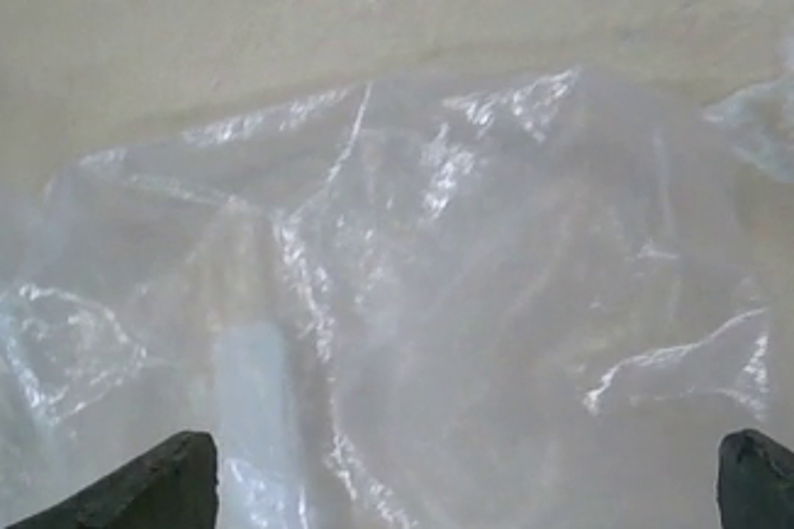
forward distance from the jaw tips along the tool axis to the bag seen at (459,366):
6.5 centimetres
